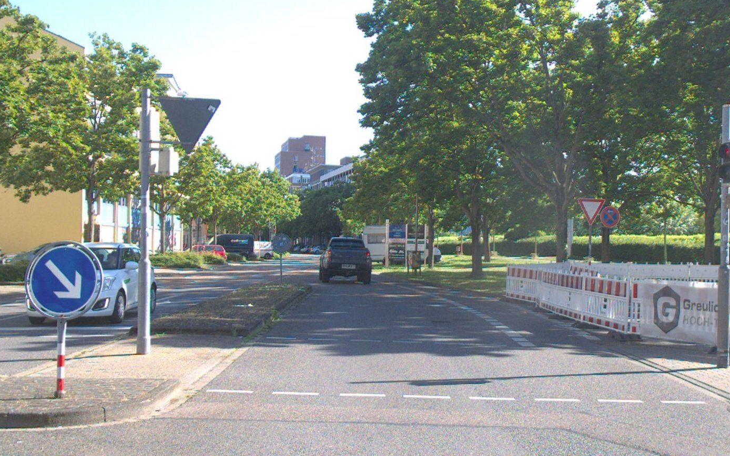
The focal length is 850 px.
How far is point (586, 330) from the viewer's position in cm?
1578

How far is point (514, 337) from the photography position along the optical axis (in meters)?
14.6

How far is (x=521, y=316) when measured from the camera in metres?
18.9

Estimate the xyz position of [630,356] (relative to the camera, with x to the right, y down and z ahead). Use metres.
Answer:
(3.91, 1.80, 12.27)

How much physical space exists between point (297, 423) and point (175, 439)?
1.15 m

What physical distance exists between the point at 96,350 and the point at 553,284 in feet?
39.4

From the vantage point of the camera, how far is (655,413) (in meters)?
7.99

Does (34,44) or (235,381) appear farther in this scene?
(34,44)

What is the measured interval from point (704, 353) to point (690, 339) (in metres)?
2.18

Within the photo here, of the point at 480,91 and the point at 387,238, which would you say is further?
the point at 387,238

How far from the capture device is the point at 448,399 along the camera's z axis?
28.2 feet

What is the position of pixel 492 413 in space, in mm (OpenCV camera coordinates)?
(1180, 1638, 7783)

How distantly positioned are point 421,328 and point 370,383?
6.56 metres

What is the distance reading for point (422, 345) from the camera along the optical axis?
13183 mm

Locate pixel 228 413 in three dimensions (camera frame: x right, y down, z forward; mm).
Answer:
(-1218, 1582, 7606)

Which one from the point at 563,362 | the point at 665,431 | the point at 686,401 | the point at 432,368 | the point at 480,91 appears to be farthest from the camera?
the point at 480,91

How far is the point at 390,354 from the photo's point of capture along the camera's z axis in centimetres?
1208

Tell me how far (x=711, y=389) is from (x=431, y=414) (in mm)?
3583

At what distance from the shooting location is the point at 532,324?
661 inches

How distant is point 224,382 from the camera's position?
9173 mm

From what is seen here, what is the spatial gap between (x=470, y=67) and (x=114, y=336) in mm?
20547

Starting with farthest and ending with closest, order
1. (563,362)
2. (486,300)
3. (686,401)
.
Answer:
(486,300)
(563,362)
(686,401)

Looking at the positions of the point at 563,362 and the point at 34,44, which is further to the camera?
the point at 34,44
